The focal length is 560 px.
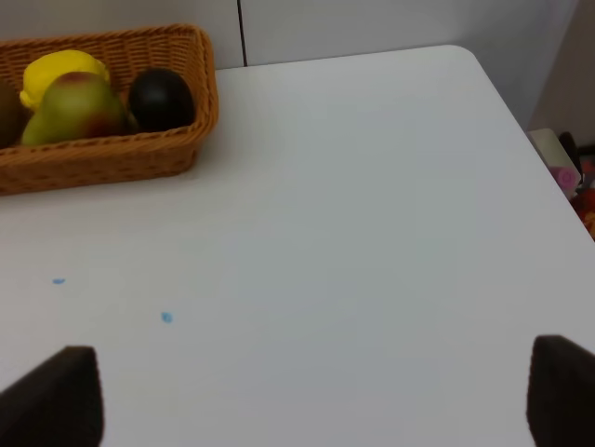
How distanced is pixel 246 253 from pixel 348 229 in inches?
3.73

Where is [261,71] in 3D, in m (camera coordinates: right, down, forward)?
(-0.043, -0.192, 0.691)

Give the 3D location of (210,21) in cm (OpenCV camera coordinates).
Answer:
(-9.7, -23.2, 63.8)

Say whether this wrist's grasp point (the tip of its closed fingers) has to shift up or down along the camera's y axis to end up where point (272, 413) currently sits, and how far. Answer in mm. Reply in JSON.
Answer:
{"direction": "down", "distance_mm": 99}

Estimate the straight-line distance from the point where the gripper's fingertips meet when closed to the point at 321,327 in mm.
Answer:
323

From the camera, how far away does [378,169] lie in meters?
0.56

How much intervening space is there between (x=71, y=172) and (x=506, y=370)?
1.338 feet

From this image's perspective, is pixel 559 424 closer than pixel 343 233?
Yes

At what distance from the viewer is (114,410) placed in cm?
39.9

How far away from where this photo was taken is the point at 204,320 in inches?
17.59

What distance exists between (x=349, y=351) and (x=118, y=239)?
232 millimetres

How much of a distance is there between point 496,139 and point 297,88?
233mm

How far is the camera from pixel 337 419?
389 millimetres

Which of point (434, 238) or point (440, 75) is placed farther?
point (440, 75)

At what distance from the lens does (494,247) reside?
1.609 ft

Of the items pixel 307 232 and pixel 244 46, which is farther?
pixel 244 46

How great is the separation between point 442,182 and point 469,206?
0.04 meters

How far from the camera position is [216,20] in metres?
0.64

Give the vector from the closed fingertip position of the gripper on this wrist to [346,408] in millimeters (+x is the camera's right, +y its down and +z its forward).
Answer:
(30, 96, 275)

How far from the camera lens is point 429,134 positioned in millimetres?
599

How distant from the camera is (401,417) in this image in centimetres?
38.9

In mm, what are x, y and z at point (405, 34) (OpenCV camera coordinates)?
(135, -238, 698)

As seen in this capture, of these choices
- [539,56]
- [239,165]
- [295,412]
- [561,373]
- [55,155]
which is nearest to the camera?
[561,373]

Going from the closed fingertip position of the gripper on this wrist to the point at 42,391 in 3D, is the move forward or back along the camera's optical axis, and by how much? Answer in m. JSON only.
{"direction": "back", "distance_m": 0.024}

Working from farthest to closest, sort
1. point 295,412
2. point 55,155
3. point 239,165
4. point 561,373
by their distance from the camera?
point 239,165 > point 55,155 > point 295,412 > point 561,373

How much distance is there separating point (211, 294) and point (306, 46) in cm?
36.3

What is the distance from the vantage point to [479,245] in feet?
1.61
